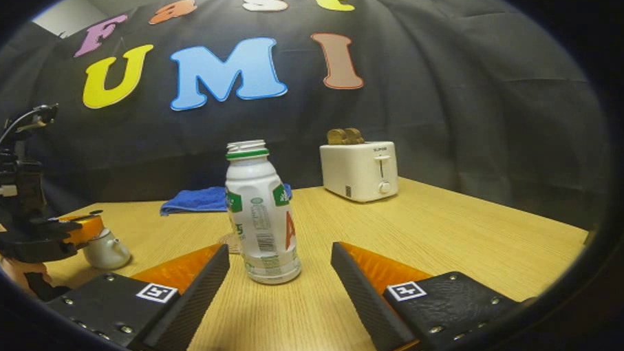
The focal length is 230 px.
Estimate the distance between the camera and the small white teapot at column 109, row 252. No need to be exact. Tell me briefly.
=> Maybe 19 centimetres.
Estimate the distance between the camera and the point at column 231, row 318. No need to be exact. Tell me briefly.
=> Maybe 15 centimetres.
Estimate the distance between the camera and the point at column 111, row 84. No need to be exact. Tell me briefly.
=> Maybe 50 centimetres.
